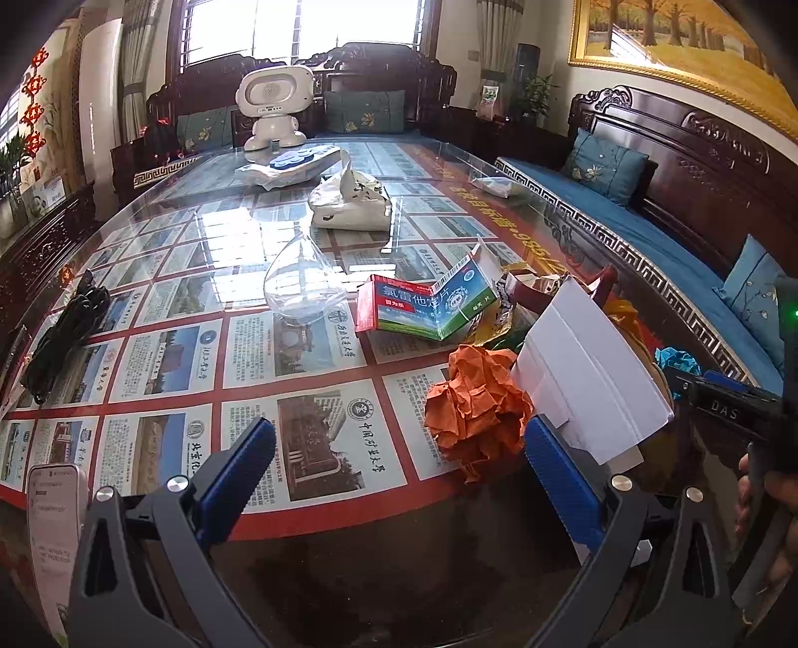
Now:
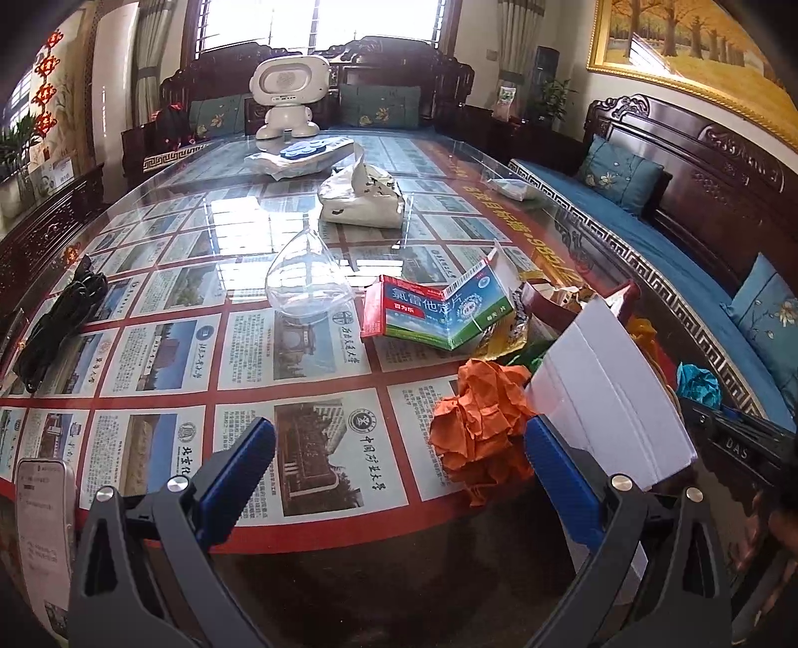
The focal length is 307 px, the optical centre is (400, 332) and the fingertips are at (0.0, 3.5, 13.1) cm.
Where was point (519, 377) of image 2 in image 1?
[506, 359]
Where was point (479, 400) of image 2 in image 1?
[468, 382]
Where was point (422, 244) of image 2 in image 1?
[410, 244]
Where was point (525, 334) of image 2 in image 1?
[510, 321]
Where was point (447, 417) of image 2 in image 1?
[438, 399]
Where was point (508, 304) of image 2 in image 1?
[492, 294]
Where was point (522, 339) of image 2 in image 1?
[507, 326]
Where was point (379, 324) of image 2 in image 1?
[372, 320]
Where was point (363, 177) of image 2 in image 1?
[351, 183]
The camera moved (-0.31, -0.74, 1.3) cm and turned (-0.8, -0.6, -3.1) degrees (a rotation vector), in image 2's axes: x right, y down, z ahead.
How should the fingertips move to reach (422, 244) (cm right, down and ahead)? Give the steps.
In image 1: (410, 244)
Lens distortion: small
Without the rotation = (410, 244) rotated by (0.8, 0.6, 3.1) degrees = (418, 240)
Parallax in x = 418 - 422 = -4 px, too small to triangulate
Depth by eye ≈ 31.8 cm
Right of the camera ≈ 2.3 cm
Down from the camera ≈ -9.4 cm
Offset = (right, down, depth) - fingertips = (2.3, -9.4, 31.8) - (0.0, 3.5, 13.1) = (2.3, -12.9, 18.7) cm
Between the fingers? no
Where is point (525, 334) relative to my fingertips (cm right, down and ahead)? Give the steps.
In image 1: (510, 321)
Lens distortion: too large to triangulate
Depth by eye ≈ 17.8 cm
Right of the camera ≈ 7.7 cm
Down from the camera ≈ 0.1 cm
Offset = (right, down, depth) - fingertips = (7.7, 0.1, 17.8) - (0.0, 3.5, 13.1) = (7.7, -3.4, 4.7) cm
Between the fingers? no
